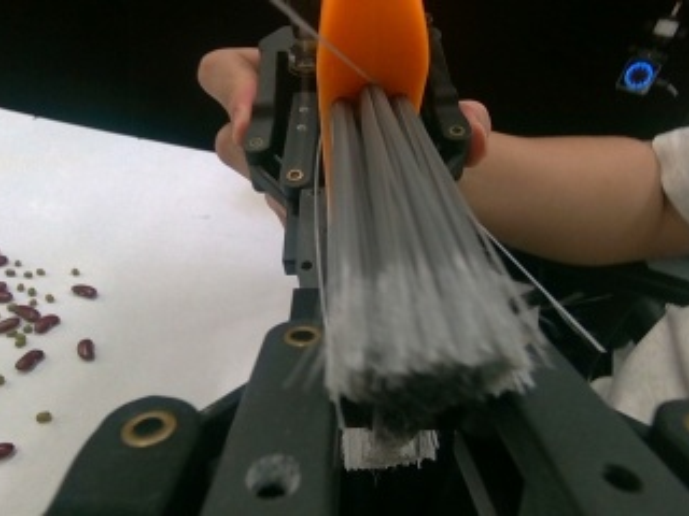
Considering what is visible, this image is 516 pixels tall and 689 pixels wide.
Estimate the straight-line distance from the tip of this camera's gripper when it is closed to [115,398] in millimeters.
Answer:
197

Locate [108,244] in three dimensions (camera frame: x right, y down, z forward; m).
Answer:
(-0.183, -0.011, 0.356)

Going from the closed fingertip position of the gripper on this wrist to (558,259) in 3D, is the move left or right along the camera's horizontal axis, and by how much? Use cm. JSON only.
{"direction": "right", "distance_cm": 15.9}

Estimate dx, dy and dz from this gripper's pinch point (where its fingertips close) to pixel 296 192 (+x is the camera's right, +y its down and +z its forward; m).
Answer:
(-0.022, -0.023, 0.035)

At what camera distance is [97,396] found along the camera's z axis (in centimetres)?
24.1

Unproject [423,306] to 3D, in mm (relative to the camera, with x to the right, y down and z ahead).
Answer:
(10, 6, 63)

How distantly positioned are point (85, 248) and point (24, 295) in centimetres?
6.5

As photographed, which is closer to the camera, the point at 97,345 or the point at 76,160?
the point at 97,345

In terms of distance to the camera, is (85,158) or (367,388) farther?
(85,158)

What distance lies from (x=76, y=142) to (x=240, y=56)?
0.39 metres

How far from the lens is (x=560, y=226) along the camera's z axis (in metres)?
0.34

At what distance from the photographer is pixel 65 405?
0.23 m

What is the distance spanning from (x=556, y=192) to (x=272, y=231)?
236 mm

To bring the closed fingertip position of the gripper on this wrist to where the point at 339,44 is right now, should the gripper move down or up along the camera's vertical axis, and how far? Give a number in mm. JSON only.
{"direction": "up", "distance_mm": 48}

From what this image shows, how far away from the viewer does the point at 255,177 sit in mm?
159

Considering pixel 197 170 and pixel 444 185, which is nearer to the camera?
pixel 444 185

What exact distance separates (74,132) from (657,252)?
58.7cm

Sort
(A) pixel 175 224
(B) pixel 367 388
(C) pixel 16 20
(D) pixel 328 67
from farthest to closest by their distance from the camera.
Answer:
(C) pixel 16 20, (A) pixel 175 224, (D) pixel 328 67, (B) pixel 367 388

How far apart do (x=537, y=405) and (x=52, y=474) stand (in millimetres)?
225

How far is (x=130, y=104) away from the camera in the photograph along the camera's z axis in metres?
0.82

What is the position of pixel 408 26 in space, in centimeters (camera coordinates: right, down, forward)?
(1.3, -4.9, 10.0)

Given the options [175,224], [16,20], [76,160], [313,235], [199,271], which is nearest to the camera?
[313,235]

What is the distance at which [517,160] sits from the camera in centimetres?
32.2

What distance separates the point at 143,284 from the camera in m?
0.33

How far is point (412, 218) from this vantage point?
7.6cm

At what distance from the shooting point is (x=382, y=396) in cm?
6.1

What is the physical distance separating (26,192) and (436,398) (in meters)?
0.45
